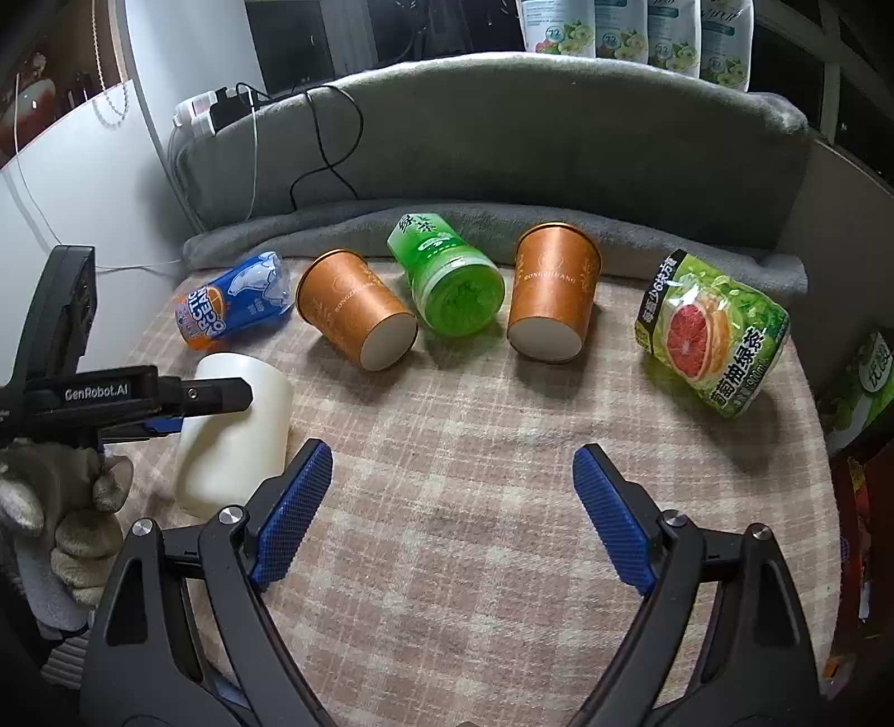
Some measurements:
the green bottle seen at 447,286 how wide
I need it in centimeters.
5.8 centimeters

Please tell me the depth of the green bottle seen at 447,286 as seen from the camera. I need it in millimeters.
227 millimeters

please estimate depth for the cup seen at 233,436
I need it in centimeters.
15.7 centimeters

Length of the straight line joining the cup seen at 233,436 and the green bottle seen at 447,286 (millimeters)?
162 millimeters

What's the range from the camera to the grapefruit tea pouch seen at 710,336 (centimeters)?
15.7 centimeters

